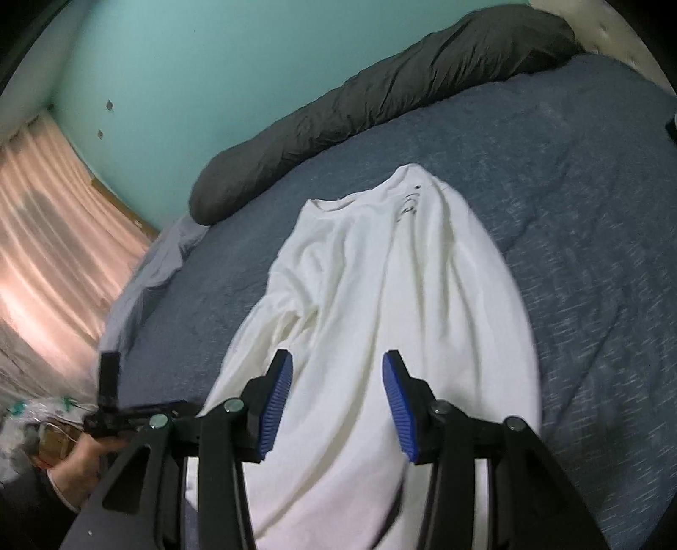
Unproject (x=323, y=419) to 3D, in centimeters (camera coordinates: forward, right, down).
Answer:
(20.5, -1.3, 11.1)

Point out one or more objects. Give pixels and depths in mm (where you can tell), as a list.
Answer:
- dark grey rolled duvet [381,106]: 679 mm
- blue-grey bedsheet [593,254]
- white long-sleeved shirt [372,305]: 262 mm

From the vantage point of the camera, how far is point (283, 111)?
97.0cm

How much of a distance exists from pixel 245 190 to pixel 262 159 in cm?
15.0

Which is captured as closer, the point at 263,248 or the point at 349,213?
the point at 349,213

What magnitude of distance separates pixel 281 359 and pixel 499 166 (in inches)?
14.90

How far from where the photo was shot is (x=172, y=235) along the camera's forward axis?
1222mm

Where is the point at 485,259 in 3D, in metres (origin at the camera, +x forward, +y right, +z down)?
(0.216, 0.140, -0.030)

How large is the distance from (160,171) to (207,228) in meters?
0.675

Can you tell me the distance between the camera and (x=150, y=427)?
0.203 ft

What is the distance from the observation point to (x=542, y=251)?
0.609 ft

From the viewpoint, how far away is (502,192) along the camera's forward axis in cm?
26.2

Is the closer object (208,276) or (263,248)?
(263,248)

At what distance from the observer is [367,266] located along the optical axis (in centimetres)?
31.2

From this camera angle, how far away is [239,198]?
986 mm

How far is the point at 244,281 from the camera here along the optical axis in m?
0.524

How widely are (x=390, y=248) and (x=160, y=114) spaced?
1.602 m

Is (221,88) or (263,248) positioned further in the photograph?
(221,88)
